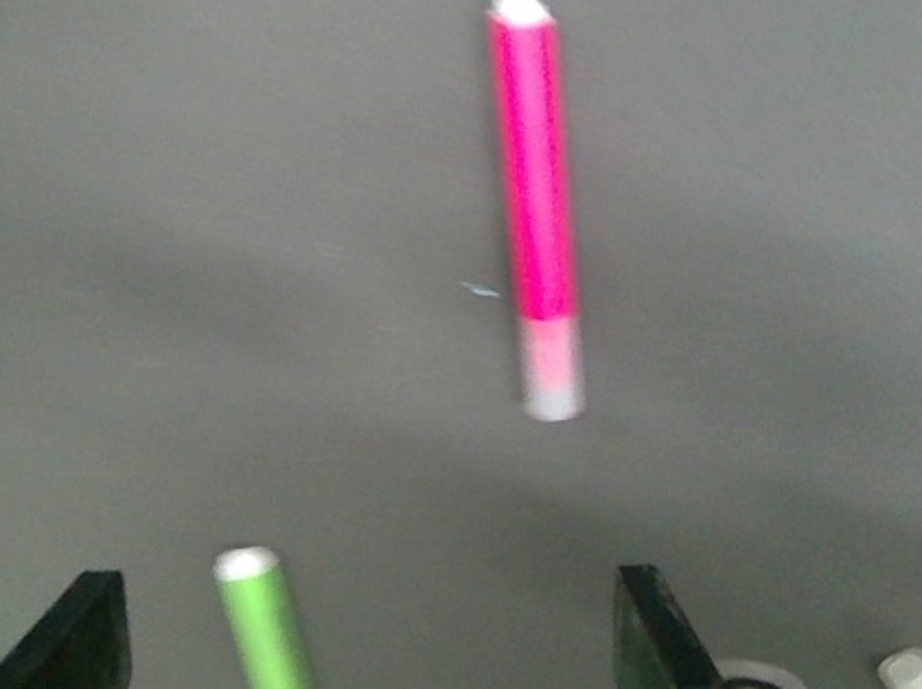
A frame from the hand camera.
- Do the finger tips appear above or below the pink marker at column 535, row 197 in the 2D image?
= below
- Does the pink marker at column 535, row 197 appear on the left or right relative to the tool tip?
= right
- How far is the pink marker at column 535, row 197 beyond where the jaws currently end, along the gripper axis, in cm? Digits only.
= 10.0
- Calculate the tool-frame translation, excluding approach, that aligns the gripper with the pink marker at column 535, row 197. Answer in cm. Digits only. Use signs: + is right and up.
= 4.3, 8.6
